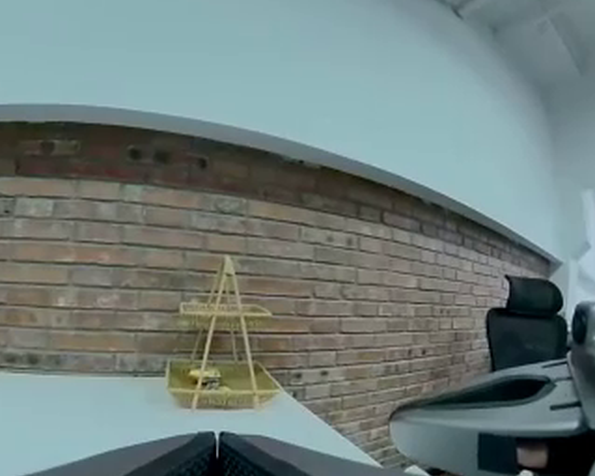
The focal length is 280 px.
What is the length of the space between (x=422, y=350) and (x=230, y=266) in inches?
39.65

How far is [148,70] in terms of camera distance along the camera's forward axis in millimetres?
600

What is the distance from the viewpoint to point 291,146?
2.626 feet

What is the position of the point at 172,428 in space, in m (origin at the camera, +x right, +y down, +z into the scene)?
(-0.212, 0.346, 0.402)

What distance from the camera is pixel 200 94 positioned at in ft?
2.170

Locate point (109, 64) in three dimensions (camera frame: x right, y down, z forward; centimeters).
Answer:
(-41.6, -44.8, 55.2)

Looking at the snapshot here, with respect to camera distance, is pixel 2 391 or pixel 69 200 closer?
pixel 2 391

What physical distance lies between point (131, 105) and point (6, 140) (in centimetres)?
37.5

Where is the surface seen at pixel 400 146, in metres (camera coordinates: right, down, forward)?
(0.357, -0.316, 1.007)

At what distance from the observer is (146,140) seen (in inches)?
27.37

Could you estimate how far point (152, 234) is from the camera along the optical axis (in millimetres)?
674

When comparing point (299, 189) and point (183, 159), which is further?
point (299, 189)

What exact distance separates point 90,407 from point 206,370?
0.284 m

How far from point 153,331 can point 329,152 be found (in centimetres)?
69.9

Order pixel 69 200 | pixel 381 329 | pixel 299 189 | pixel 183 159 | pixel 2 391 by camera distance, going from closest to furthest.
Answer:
1. pixel 2 391
2. pixel 69 200
3. pixel 183 159
4. pixel 299 189
5. pixel 381 329

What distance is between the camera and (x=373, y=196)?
42.97 inches

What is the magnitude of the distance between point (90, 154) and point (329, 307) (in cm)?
85.3

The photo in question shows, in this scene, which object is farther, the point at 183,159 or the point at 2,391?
the point at 183,159

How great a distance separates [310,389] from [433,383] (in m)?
0.726

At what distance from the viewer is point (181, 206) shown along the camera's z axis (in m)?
0.726

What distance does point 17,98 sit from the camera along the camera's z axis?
0.430 m

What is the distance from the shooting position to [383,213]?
3.640 ft

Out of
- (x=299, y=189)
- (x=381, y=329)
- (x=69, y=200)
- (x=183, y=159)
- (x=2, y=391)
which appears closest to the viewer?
(x=2, y=391)
